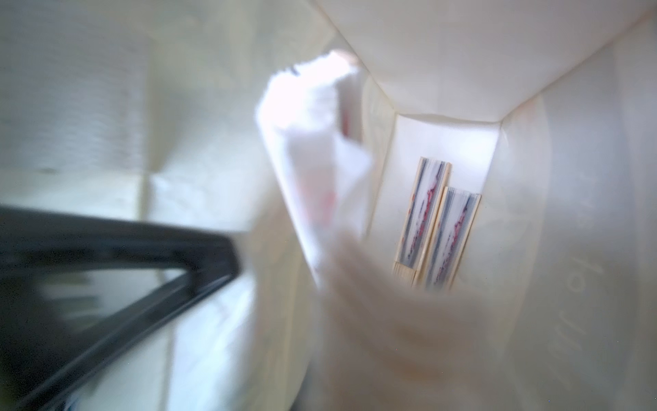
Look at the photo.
Q: How much deeper does the spot at pixel (301, 364) sit in the image than the spot at pixel (351, 370)?
Options: 33 millimetres | 15 millimetres | 73 millimetres
A: 33 millimetres
Q: I want the one farther from the camera, the spot at pixel (304, 362) or the spot at pixel (319, 388).
Options: the spot at pixel (304, 362) | the spot at pixel (319, 388)
A: the spot at pixel (304, 362)
